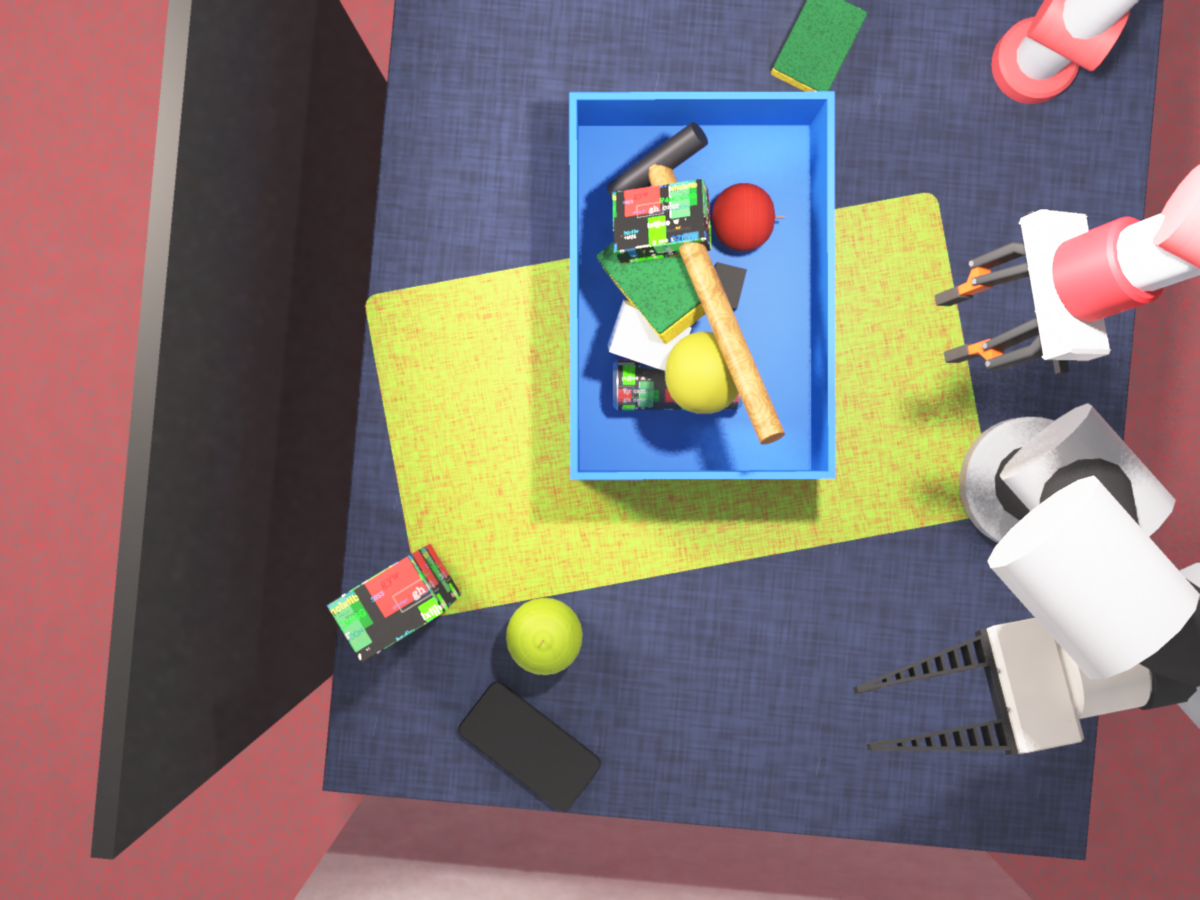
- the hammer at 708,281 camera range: 1.39 m.
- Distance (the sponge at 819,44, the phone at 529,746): 0.80 m.
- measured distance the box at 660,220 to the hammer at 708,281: 0.08 m.
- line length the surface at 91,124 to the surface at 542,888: 1.51 m.
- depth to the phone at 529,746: 1.54 m.
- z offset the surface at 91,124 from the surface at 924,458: 0.86 m.
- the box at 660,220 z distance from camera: 1.42 m.
